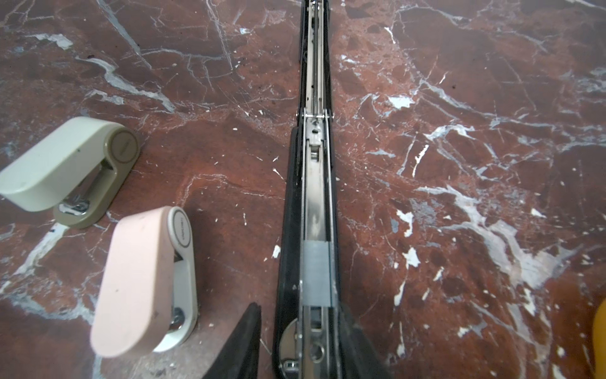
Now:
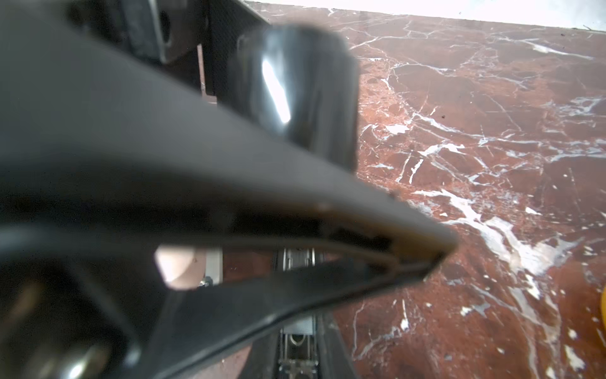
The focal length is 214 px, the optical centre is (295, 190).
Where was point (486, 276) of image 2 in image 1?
[485, 291]
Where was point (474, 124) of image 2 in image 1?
[487, 99]
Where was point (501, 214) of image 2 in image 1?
[506, 217]
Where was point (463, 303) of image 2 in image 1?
[461, 323]
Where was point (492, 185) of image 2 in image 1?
[500, 180]
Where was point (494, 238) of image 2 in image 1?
[496, 247]
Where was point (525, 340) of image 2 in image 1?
[517, 361]
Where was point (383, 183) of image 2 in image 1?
[383, 176]
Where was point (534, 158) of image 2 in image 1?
[546, 146]
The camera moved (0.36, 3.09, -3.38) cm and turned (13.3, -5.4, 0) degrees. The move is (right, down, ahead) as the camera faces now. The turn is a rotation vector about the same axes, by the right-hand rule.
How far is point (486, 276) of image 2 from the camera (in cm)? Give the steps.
In image 1: (485, 291)
Lens distortion: small, but non-square pixels can throw off triangulation
Estimated depth ≈ 13.0 cm
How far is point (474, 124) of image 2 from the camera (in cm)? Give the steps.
In image 1: (487, 99)
Lens distortion: small
Without the rotation = (487, 99) rotated by (-13.3, 5.4, 0) degrees = (511, 148)
Disparity in x = 511 - 474 = 37 px
Pixels from centre = 511 - 295 = 216 px
Depth = (focal length · move right - pixels from centre · move ahead) / disparity = (214 · 0.36 - 216 · (-3.38)) / 37 = (77.04 - (-730.08)) / 37 = 807.12 / 37 = 21.8 cm
